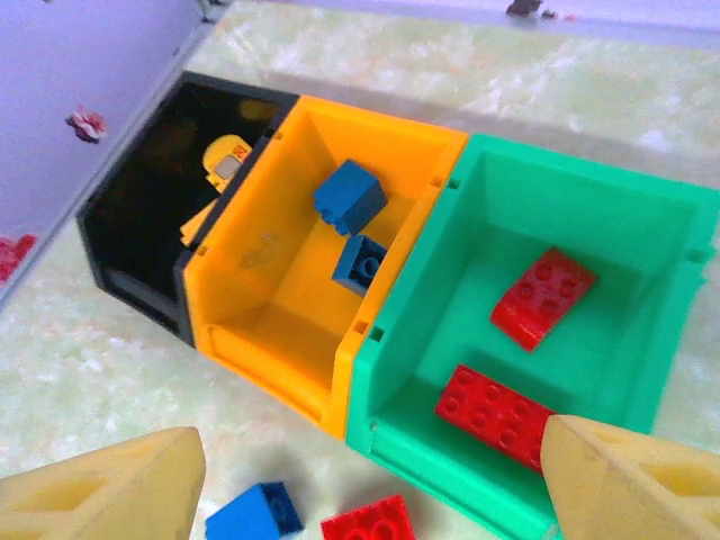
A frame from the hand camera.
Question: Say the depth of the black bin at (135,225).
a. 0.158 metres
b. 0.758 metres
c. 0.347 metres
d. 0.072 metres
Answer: c.

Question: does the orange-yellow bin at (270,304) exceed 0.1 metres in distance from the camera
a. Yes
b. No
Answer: a.

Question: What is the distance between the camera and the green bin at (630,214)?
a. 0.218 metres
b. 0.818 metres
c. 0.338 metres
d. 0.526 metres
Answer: a.

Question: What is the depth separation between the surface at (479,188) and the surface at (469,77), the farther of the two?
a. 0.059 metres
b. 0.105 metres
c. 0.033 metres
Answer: b.

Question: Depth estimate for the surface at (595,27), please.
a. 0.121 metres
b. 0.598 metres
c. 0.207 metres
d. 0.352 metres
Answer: d.

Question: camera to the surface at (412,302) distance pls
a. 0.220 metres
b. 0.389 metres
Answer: a.

